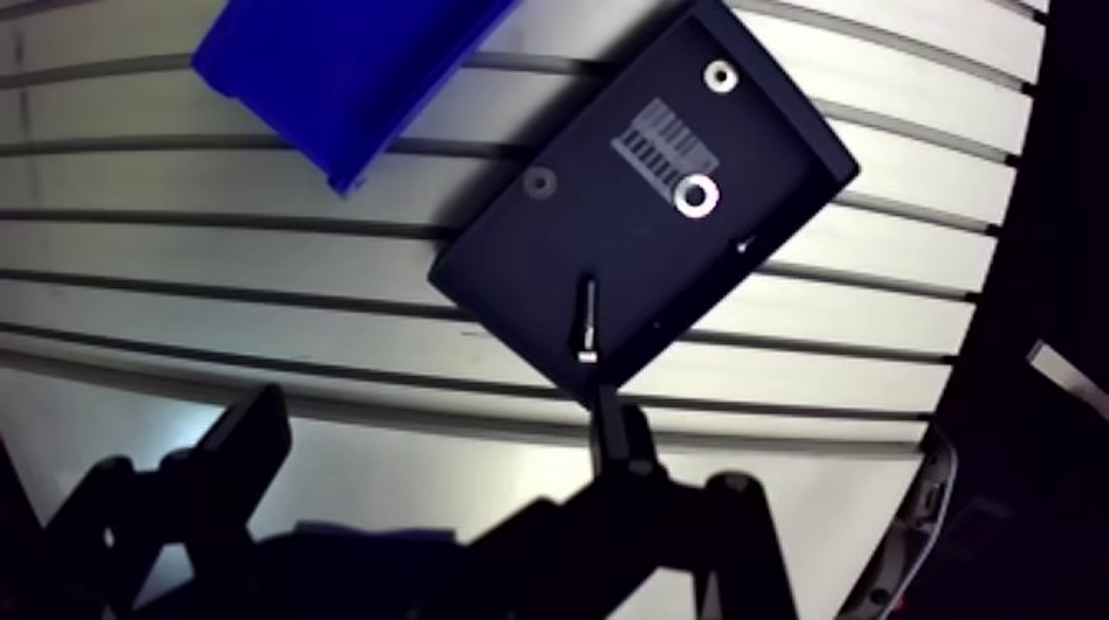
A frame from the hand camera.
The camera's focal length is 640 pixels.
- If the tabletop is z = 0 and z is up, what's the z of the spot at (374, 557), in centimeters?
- 26.8 cm
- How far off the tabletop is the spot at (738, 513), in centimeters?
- 25.6 cm
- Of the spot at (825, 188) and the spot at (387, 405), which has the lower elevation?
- the spot at (387, 405)
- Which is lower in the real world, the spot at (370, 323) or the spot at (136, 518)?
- the spot at (370, 323)
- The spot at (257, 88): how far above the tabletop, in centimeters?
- 2.8 cm
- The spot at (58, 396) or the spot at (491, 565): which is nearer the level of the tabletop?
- the spot at (58, 396)
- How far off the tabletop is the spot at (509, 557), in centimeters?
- 27.1 cm
